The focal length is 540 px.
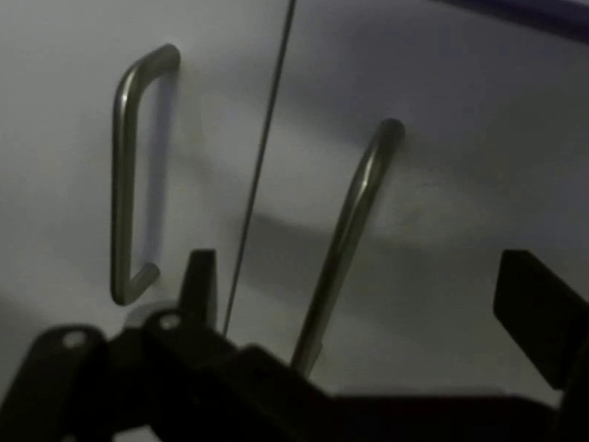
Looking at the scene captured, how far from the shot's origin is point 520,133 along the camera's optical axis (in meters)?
0.16

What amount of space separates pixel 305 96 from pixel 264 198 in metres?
0.04

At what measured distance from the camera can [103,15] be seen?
0.19 meters

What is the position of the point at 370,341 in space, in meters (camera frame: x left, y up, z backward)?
(-0.031, -0.049, -0.225)

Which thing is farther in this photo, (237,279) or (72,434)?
(237,279)

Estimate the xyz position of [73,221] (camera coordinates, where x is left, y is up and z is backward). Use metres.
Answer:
(0.106, 0.000, -0.252)

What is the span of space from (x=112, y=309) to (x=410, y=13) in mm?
205

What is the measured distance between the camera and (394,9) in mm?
155

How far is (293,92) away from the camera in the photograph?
0.18 meters

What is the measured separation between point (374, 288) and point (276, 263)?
0.04m

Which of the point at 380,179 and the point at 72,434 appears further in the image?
the point at 380,179

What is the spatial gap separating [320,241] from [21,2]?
5.78 inches

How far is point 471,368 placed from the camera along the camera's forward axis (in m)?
0.21

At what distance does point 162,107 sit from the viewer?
20.0 centimetres

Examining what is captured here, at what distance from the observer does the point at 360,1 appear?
0.16 metres

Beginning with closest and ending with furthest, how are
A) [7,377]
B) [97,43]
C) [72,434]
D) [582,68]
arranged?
[72,434] < [582,68] < [97,43] < [7,377]

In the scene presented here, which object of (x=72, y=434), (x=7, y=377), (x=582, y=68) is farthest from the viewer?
(x=7, y=377)

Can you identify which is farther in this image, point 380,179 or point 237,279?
point 237,279

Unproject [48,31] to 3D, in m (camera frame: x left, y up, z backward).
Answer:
(0.095, 0.073, -0.202)

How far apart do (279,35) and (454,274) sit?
10.1 centimetres

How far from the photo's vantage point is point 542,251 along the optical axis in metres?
0.18

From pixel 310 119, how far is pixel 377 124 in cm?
2.2

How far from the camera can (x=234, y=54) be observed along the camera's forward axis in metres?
0.18
